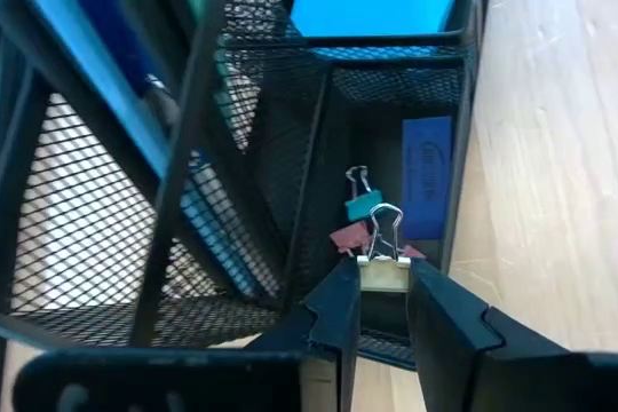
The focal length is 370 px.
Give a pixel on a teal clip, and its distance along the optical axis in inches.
(x=364, y=203), 6.6 inches
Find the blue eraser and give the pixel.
(x=427, y=175)
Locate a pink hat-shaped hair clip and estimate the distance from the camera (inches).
I can't tell, because I don't see any pink hat-shaped hair clip.
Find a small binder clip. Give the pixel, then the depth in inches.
(x=383, y=270), 4.1 inches
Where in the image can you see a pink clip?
(x=347, y=237)
